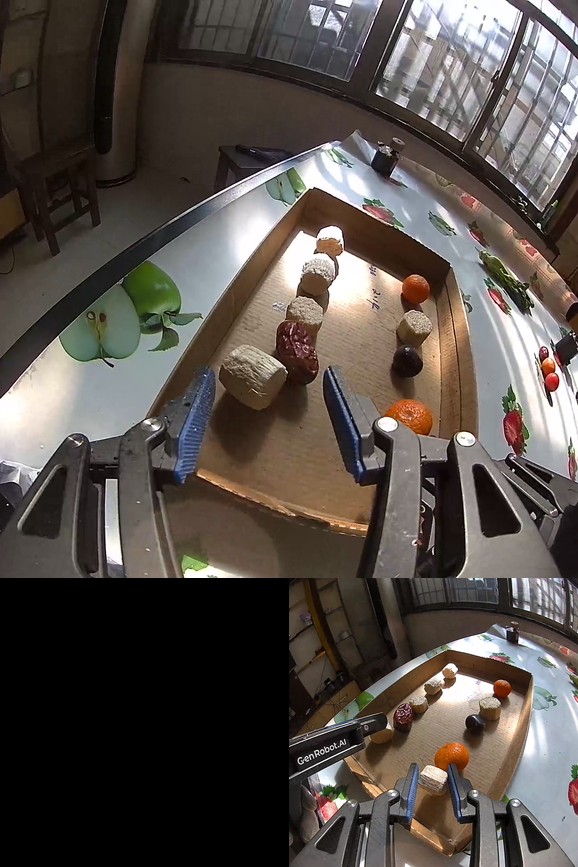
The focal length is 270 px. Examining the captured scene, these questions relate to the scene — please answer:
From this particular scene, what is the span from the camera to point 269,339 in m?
0.193

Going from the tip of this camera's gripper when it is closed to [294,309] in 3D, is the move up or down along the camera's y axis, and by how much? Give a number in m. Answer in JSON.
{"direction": "up", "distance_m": 0.025}

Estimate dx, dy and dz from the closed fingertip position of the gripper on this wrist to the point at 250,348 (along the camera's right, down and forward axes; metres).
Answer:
(-0.012, -0.007, 0.018)

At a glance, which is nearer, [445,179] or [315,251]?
[315,251]

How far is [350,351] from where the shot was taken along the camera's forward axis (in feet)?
0.673

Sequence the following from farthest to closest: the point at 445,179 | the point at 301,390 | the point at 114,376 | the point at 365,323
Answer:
the point at 445,179 → the point at 365,323 → the point at 301,390 → the point at 114,376

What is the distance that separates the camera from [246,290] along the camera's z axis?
200mm

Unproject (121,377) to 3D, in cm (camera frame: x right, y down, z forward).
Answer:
(-9.9, 5.2, 13.5)

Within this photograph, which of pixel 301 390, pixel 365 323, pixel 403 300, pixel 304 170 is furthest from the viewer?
pixel 304 170

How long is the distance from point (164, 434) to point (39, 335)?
0.446 ft

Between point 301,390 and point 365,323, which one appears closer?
point 301,390

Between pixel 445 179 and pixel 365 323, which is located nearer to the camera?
pixel 365 323

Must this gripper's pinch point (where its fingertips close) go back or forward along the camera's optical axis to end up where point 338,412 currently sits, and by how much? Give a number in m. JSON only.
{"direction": "back", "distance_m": 0.038}

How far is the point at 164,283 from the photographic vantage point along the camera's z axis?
7.09 inches

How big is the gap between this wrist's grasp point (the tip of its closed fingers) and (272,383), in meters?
0.013

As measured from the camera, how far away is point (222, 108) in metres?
1.245

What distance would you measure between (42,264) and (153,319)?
1.320 m

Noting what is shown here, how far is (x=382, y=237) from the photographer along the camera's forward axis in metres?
0.308

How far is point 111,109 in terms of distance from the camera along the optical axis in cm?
104.6

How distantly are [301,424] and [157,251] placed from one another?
15.6 cm

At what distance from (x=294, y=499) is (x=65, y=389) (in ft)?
0.480

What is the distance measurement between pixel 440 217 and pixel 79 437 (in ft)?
2.164

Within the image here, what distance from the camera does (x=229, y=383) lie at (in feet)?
0.446

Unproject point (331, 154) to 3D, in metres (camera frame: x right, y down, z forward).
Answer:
(0.088, -0.269, 0.500)

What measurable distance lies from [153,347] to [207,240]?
99 millimetres

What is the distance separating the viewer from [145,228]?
127.4 cm

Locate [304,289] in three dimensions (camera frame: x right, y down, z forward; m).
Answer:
(0.013, 0.001, 0.230)
